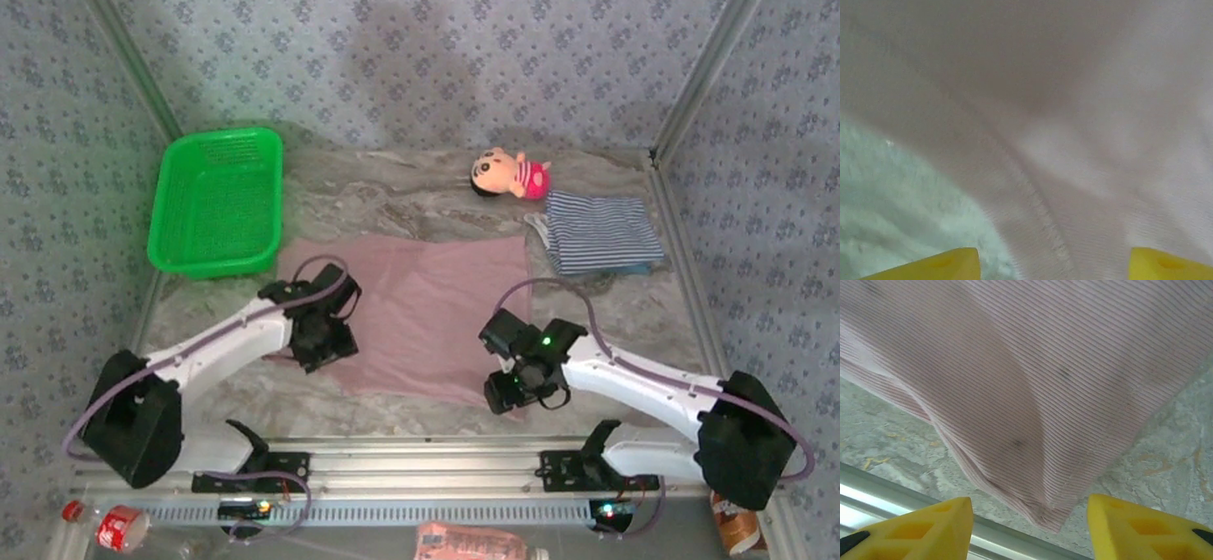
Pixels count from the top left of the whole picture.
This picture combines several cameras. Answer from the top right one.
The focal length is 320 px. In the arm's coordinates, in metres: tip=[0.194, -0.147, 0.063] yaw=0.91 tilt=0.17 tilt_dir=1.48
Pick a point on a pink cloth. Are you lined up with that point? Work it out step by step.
Pink cloth: at (1070, 218)
Where the gripper would land: (1036, 182)
Offset right in the picture ≈ 0.016 m
Offset up in the picture ≈ -0.021 m
Picture right, in the arm's axes = (cos(yaw), sin(yaw)) = (cos(0.91), sin(0.91)) = (0.614, 0.790)
Picture up, in the arm's axes = (-sin(yaw), cos(yaw)) = (-0.790, 0.614)
Move = offset right · picture right + offset up · picture up = 0.016 · (0.614, 0.790) + (-0.021) · (-0.790, 0.614) = (0.026, 0.000) m
Target = tip + move = (0.194, -0.147) + (0.026, 0.000) = (0.220, -0.147) m
Length of the move = √(0.026² + 0.000²) = 0.026 m
Lined up (within 0.02 m)? 0.026 ≥ 0.02, so no
